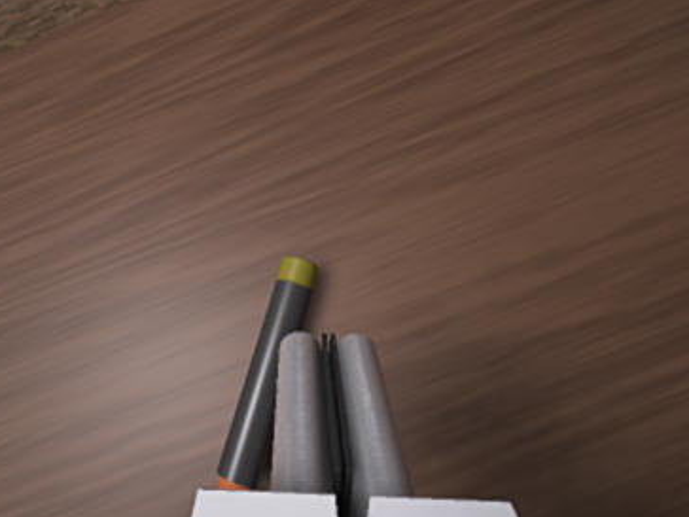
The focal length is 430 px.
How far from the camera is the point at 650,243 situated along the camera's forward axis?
0.23m

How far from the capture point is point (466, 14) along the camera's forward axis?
0.27 metres

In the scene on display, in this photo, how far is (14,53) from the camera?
26.7cm

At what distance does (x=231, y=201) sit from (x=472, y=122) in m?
0.14

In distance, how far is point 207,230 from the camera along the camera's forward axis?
229 millimetres

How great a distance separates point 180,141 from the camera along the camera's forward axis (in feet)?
0.80

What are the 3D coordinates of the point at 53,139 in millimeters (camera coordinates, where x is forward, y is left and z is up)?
(247, 188, 77)

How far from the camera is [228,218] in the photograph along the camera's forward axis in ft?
0.76

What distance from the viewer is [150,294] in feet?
0.72

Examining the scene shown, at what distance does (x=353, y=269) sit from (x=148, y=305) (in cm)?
10.9

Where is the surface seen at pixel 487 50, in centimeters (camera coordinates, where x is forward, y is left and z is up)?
(25.8, -8.1, 12.3)

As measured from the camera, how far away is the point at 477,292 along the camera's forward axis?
0.22 metres
